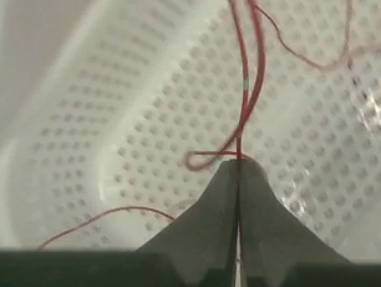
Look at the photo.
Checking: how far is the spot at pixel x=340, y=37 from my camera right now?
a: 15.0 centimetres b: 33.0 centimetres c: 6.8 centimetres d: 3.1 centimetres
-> b: 33.0 centimetres
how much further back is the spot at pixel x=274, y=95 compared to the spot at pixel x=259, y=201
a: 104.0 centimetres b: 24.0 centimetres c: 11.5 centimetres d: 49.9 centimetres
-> b: 24.0 centimetres
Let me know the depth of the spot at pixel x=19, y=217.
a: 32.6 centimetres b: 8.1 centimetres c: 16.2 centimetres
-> a: 32.6 centimetres
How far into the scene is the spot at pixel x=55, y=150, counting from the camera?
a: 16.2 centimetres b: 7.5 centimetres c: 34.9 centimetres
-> c: 34.9 centimetres
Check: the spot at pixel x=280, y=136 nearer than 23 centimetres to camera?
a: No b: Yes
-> a: No
